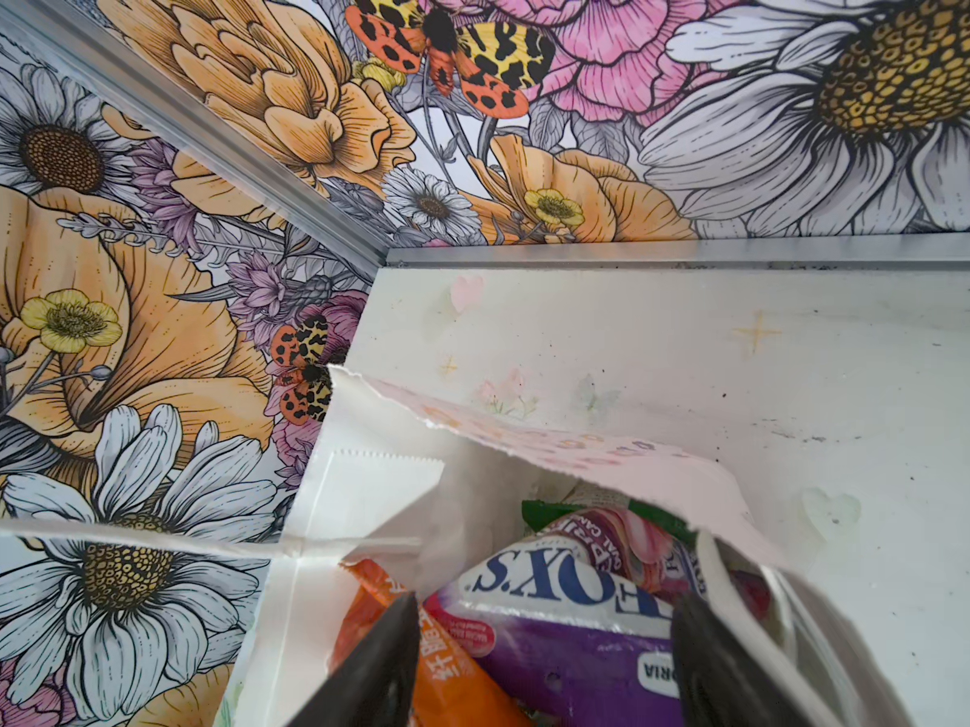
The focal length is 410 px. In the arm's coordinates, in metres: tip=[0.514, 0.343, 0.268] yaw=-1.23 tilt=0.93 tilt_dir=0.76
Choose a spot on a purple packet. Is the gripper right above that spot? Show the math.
Purple packet: at (558, 624)
Where the gripper would land: (619, 594)
Offset right in the picture ≈ -0.019 m
Offset up in the picture ≈ -0.008 m
Picture right, in the arm's axes = (cos(yaw), sin(yaw)) = (cos(-1.23), sin(-1.23)) = (0.334, -0.942)
Picture up, in the arm's axes = (-sin(yaw), cos(yaw)) = (0.942, 0.334)
Move = offset right * picture right + offset up * picture up = -0.019 * (0.334, -0.942) + (-0.008) * (0.942, 0.334) = (-0.014, 0.015) m
New position = tip + move = (0.514, 0.343) + (-0.014, 0.015) = (0.500, 0.358) m
Distance to move = sqrt((-0.014)^2 + 0.015^2) = 0.021 m
Lined up (within 0.02 m)? 0.021 >= 0.02, so no
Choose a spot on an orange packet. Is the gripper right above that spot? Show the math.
Orange packet: at (456, 698)
Where the gripper would land: (619, 594)
Offset right in the picture ≈ -0.045 m
Offset up in the picture ≈ -0.026 m
Picture right, in the arm's axes = (cos(yaw), sin(yaw)) = (cos(-1.23), sin(-1.23)) = (0.334, -0.942)
Picture up, in the arm's axes = (-sin(yaw), cos(yaw)) = (0.942, 0.334)
Move = offset right * picture right + offset up * picture up = -0.045 * (0.334, -0.942) + (-0.026) * (0.942, 0.334) = (-0.040, 0.034) m
New position = tip + move = (0.514, 0.343) + (-0.040, 0.034) = (0.474, 0.377) m
Distance to move = sqrt((-0.040)^2 + 0.034^2) = 0.052 m
Lined up (within 0.02 m)? 0.052 >= 0.02, so no
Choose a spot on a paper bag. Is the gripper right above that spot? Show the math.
Paper bag: at (420, 473)
Where the gripper would land: (619, 594)
Offset right in the picture ≈ -0.072 m
Offset up in the picture ≈ 0.042 m
Picture right, in the arm's axes = (cos(yaw), sin(yaw)) = (cos(-1.23), sin(-1.23)) = (0.334, -0.942)
Picture up, in the arm's axes = (-sin(yaw), cos(yaw)) = (0.942, 0.334)
Move = offset right * picture right + offset up * picture up = -0.072 * (0.334, -0.942) + 0.042 * (0.942, 0.334) = (0.016, 0.082) m
New position = tip + move = (0.514, 0.343) + (0.016, 0.082) = (0.530, 0.425) m
Distance to move = sqrt(0.016^2 + 0.082^2) = 0.084 m
Lined up (within 0.02 m)? 0.084 >= 0.02, so no
